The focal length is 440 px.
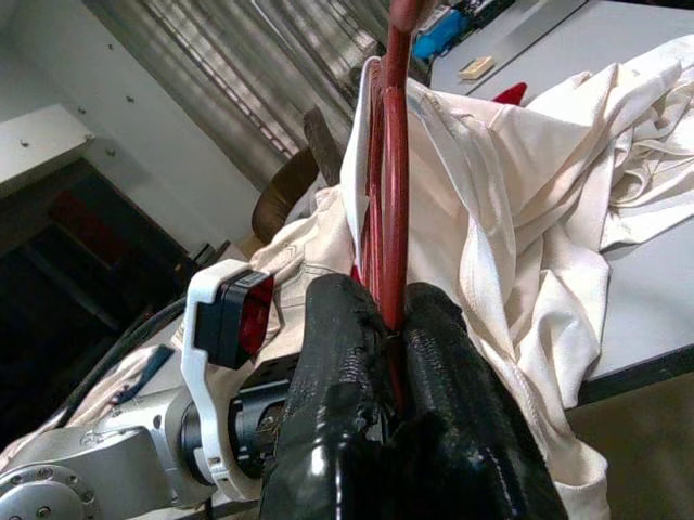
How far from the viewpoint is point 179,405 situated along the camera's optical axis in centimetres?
20.8

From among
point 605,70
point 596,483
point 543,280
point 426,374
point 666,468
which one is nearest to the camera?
point 426,374

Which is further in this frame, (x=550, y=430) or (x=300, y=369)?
(x=550, y=430)

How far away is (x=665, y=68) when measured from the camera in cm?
27.5

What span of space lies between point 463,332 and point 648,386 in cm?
18.0

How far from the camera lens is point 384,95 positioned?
0.084 m

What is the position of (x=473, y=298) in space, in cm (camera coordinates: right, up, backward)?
(5.9, -2.0, -20.7)

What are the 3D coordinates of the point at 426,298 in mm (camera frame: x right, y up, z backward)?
(14, -8, -82)

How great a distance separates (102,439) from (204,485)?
5.3 cm

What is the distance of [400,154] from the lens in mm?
81

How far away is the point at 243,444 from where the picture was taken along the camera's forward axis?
0.624 ft

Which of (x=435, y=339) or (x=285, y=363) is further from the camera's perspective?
(x=285, y=363)

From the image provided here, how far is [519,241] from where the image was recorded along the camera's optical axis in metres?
0.264

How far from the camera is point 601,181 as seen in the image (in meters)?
0.265

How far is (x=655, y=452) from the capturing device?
85.9 centimetres

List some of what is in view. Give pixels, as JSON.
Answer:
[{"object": "hanger", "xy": [392, 196]}]

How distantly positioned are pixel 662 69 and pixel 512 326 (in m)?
0.201

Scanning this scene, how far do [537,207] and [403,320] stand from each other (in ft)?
0.732
